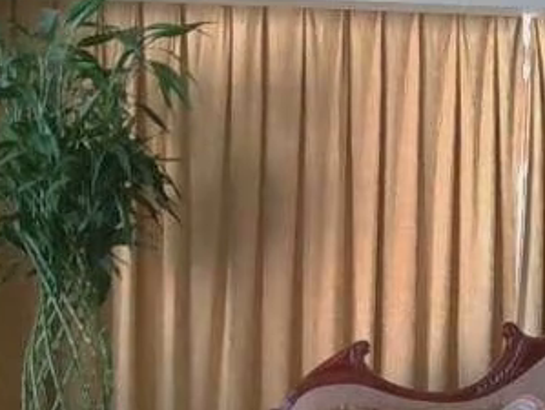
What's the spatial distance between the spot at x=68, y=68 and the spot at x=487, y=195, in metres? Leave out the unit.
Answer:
1.76
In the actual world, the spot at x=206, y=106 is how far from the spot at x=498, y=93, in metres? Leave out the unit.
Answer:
1.31
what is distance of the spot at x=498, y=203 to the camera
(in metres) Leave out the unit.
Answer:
3.17
